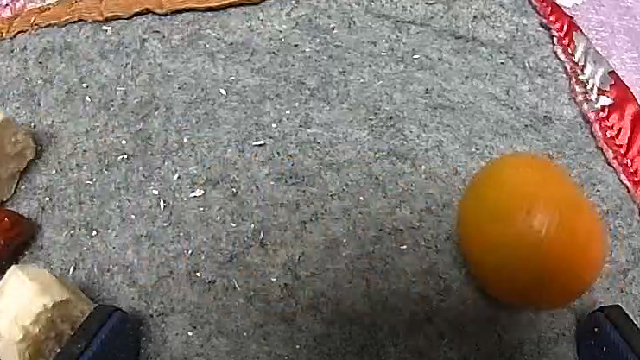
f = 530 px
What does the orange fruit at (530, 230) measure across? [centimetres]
3.0
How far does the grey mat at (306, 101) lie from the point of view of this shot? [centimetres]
14.7
